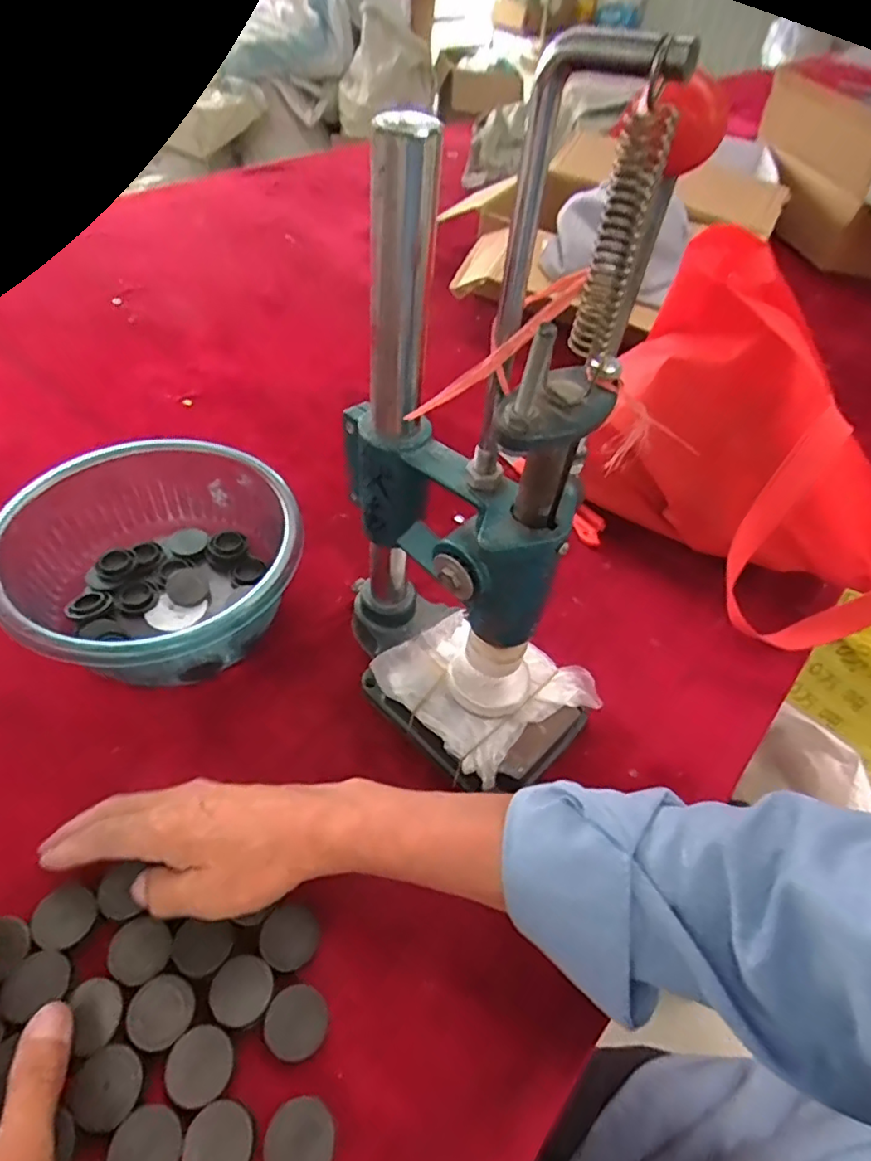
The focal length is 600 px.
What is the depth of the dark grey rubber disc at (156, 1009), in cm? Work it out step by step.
Opposite edges: (161, 974), (161, 1052)
Real span ≈ 4.1 cm
Span in the image = 1052 - 974 = 78 px
Distance = focal length * real span / span in the image = 600 * 4.1 / 78 = 31.5 cm
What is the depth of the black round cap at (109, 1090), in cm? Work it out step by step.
Opposite edges: (106, 1046), (106, 1134)
Real span ≈ 4.3 cm
Span in the image = 1134 - 1046 = 88 px
Distance = focal length * real span / span in the image = 600 * 4.3 / 88 = 29.3 cm
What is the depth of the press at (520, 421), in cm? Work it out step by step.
Opposite edges: (606, 28), (476, 723)
Real span ≈ 40.4 cm
Span in the image = sqrt((606 - 476)^2 + (723 - 28)^2) = 707 px
Distance = focal length * real span / span in the image = 600 * 40.4 / 707 = 34.3 cm
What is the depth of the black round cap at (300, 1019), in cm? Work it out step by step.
Opposite edges: (297, 983), (296, 1064)
Real span ≈ 4.3 cm
Span in the image = sqrt((297 - 296)^2 + (1064 - 983)^2) = 81 px
Distance = focal length * real span / span in the image = 600 * 4.3 / 81 = 31.9 cm
